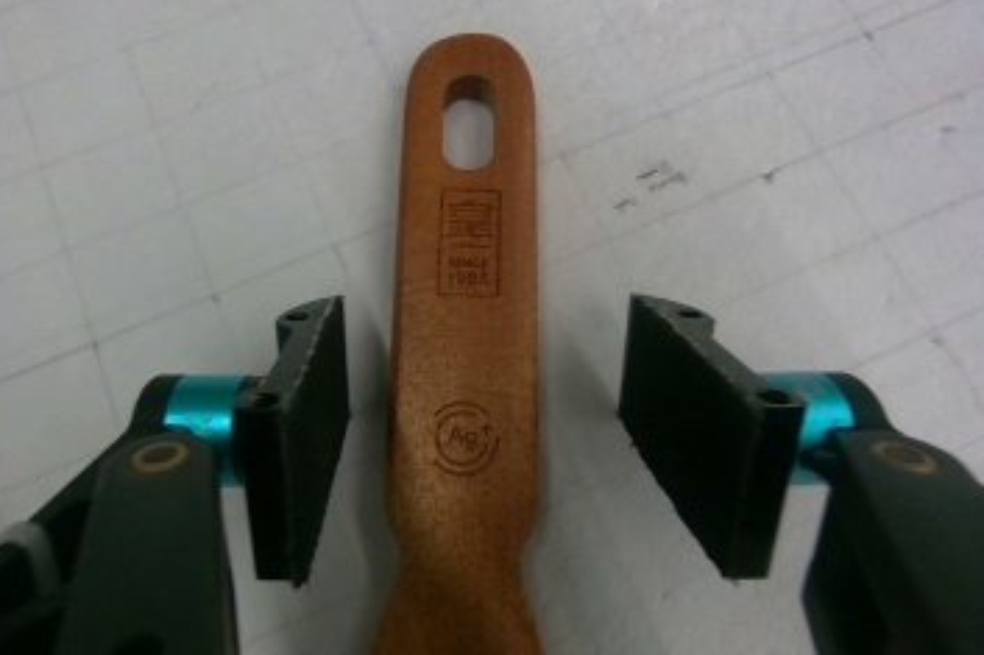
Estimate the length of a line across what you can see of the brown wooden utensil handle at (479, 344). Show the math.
Physical size ≈ 2.3 cm
Edges: (394, 344), (536, 344)
Apparent size = 536 - 394 = 142 px
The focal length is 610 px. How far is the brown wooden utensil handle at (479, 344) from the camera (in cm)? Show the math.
Depth = focal length * physical size / apparent size = 610 * 2.3 / 142 = 9.9 cm
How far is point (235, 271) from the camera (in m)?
0.114
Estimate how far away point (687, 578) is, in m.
0.098
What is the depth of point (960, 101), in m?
0.118
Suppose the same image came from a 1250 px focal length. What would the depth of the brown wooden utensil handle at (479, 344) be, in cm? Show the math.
Depth = focal length * physical size / apparent size = 1250 * 2.3 / 142 = 20.2 cm
